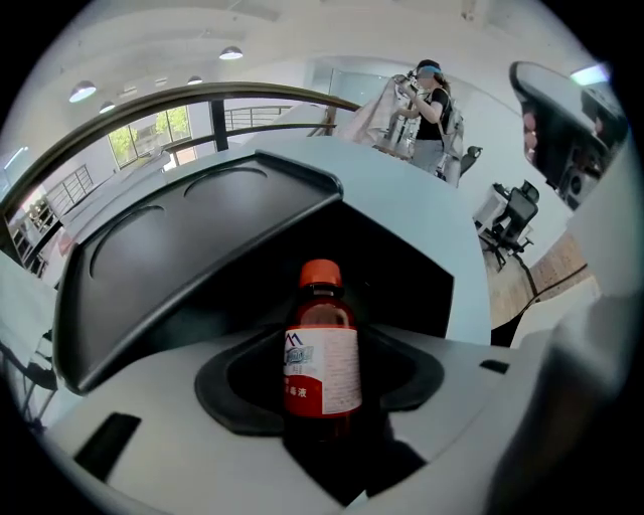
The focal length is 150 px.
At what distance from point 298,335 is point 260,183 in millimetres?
132

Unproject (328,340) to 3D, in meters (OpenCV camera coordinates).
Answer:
(0.004, 0.046, 0.074)

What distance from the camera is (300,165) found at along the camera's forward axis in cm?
14.7

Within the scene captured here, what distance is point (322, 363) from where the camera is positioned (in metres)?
0.07

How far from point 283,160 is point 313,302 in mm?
157

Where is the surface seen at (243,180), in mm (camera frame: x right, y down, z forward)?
(-77, -73, 132)

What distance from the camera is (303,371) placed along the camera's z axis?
0.07m

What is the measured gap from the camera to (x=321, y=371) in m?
0.07

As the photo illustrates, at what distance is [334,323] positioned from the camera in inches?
3.13

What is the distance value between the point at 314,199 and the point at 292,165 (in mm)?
65

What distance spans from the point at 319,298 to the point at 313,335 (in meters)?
0.02

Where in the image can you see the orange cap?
(320, 274)

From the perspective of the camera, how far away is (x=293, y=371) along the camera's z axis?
0.233 ft

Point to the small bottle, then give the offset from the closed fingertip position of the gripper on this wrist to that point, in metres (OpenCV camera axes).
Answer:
(323,352), offset (-0.007, -0.002, -0.040)

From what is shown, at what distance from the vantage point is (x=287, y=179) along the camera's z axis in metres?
0.14

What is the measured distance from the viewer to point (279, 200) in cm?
11.7
